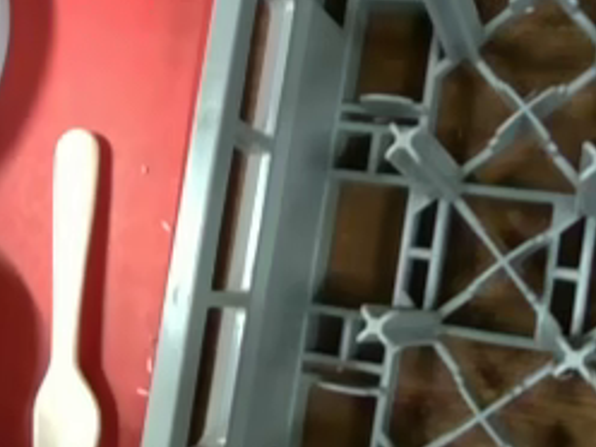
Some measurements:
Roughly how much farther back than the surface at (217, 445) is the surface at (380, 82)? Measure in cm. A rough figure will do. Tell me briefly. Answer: The surface at (380, 82) sits 6cm further back.
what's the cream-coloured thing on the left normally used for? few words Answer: eating, scooping or stirring food
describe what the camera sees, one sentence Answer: A cream-coloured spoon lies on a red surface beside a grey plastic rack with an open lattice base and upright pegs, with brown showing through the gaps.
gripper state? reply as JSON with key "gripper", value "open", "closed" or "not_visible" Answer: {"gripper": "not_visible"}
